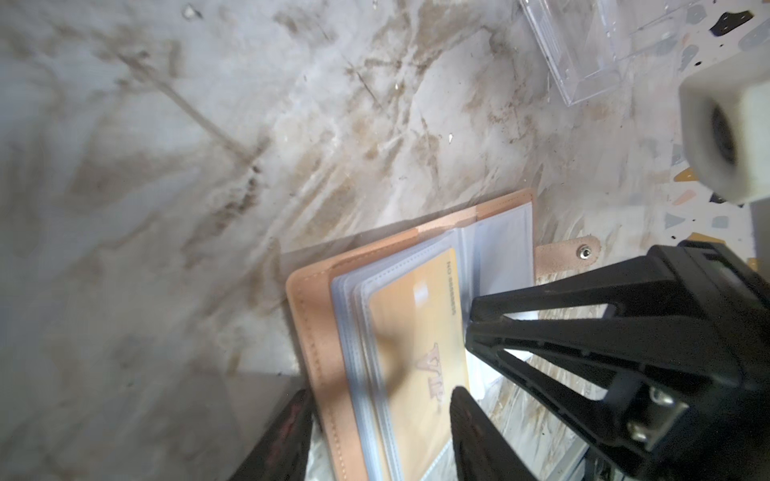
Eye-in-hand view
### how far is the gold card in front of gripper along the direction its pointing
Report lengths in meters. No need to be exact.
Along the gripper's pointing direction, the gold card lies ahead of the fingertips by 0.03 meters.

